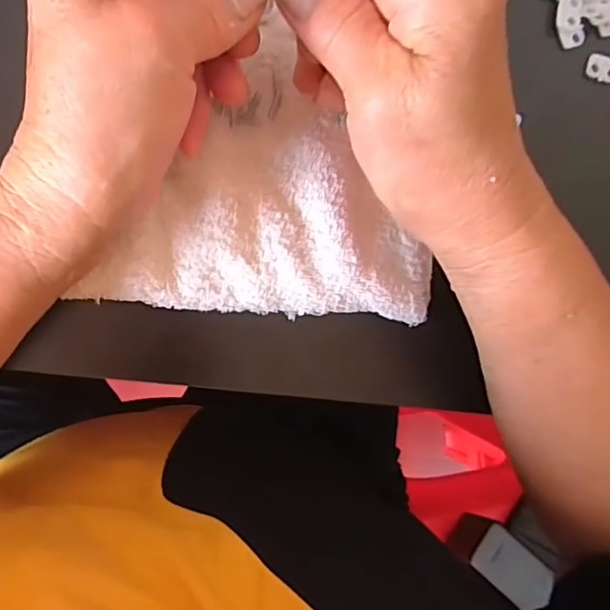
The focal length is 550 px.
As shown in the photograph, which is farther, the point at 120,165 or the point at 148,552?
the point at 148,552

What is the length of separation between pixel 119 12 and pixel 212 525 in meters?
0.21

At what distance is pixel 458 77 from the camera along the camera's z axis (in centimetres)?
18.2

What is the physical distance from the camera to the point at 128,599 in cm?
19.4

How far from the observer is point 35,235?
0.17 metres

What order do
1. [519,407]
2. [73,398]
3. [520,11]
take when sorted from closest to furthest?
[519,407]
[520,11]
[73,398]

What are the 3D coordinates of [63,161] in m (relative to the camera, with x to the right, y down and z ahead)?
(-0.079, -0.046, 0.167)

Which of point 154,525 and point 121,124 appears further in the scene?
point 154,525

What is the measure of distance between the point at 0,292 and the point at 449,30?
6.59 inches

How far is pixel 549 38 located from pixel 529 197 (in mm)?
164

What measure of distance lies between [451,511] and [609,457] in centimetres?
43.1

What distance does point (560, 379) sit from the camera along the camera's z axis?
246 millimetres

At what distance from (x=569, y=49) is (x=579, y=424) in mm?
206

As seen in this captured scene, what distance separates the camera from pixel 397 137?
0.19m

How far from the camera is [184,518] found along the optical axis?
245 mm

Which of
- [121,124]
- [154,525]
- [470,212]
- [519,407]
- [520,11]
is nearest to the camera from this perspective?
[121,124]

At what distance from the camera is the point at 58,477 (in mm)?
285

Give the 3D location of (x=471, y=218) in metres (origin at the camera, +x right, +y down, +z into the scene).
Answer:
(0.056, -0.030, 0.212)

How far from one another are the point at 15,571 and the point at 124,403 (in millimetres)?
285

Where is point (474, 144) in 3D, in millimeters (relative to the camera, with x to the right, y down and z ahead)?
(53, -52, 197)

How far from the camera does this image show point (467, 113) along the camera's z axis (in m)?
0.19

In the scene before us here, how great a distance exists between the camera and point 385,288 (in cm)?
27.2

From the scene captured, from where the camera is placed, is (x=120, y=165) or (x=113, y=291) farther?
(x=113, y=291)
